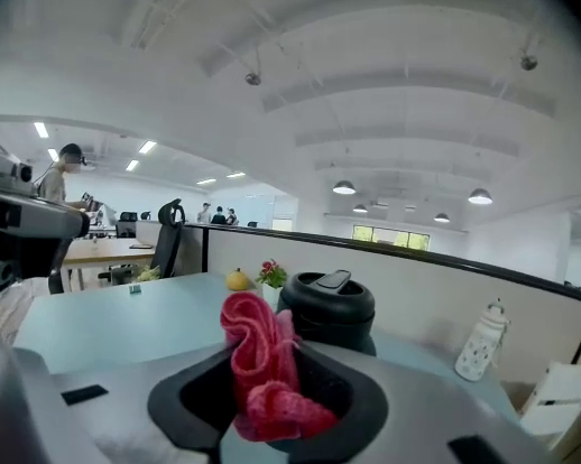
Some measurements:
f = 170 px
The spot at x=234, y=145 is farther from the camera than the kettle located at x=330, y=303 by 10.0 feet.
In this image, the depth of the spot at x=248, y=155 is roughly 11.5 feet.
The distance between the lens and the bunched pink cloth located at x=264, y=376 is 0.2 feet.
From the viewpoint of this photo, the spot at x=343, y=131 is 12.3 feet away.
From where the picture was taken, the spot at x=307, y=148 is about 14.8 feet away.
The actual distance between the spot at x=242, y=100 and the spot at x=271, y=164 is close to 5.4 feet.
